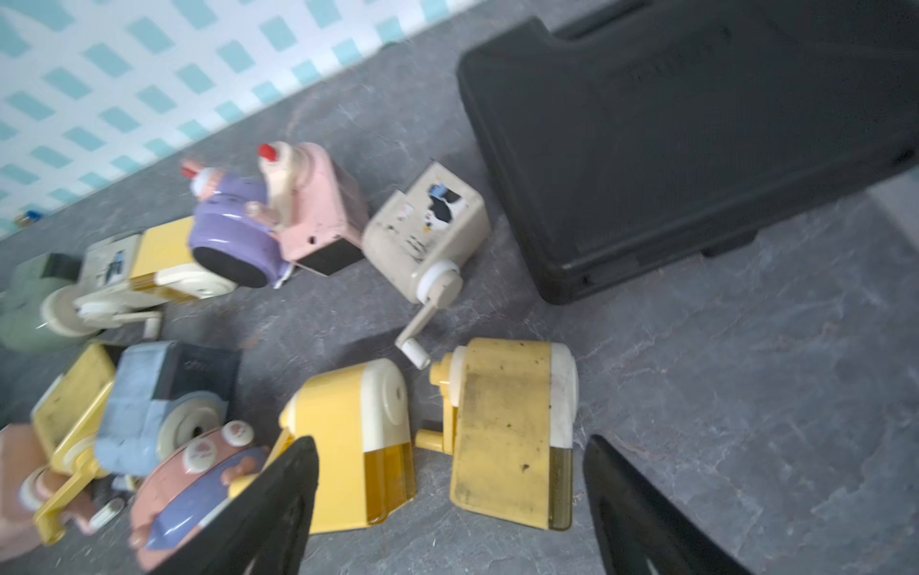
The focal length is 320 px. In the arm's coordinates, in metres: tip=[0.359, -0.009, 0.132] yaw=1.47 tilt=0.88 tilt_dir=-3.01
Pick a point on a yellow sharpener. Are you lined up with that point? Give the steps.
Yellow sharpener: at (513, 432)
Spot straight below the gripper: (494, 448)
Offset right in the picture ≈ 0.010 m
Offset up in the picture ≈ 0.008 m
Picture right, in the arm's axes = (cos(yaw), sin(yaw)) = (cos(1.47), sin(1.47)) = (0.101, 0.995)
Picture up, in the arm's axes = (-sin(yaw), cos(yaw)) = (-0.995, 0.101)
Move = offset right × picture right + offset up × picture up = 0.010 × (0.101, 0.995) + 0.008 × (-0.995, 0.101) = (-0.007, 0.011) m
Target = tip + move = (0.359, -0.009) + (-0.007, 0.011) = (0.352, 0.002) m
Length of the move = √((-0.007)² + 0.011²) = 0.013 m
Lined up (within 0.02 m)? 0.013 < 0.02, so yes
